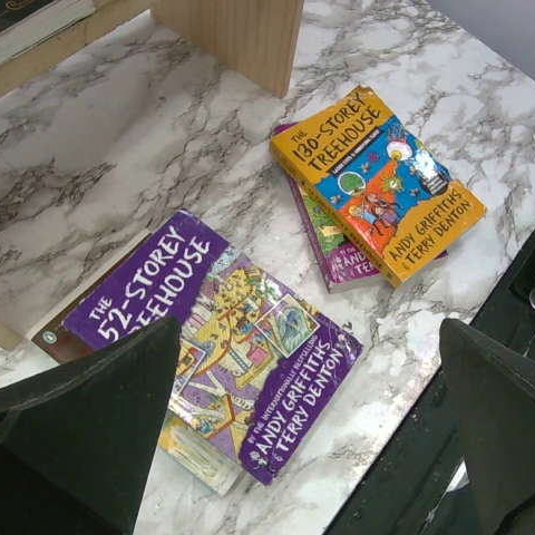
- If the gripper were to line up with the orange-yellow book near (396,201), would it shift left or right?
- right
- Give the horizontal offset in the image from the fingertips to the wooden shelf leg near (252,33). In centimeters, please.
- 7.8 cm left
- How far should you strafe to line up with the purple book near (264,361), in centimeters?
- 4.4 cm left
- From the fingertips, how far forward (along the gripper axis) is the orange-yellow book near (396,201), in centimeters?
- 25.7 cm
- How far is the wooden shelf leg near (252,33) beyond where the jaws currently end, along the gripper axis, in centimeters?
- 43.0 cm
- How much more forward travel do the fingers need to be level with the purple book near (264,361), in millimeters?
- 85 mm
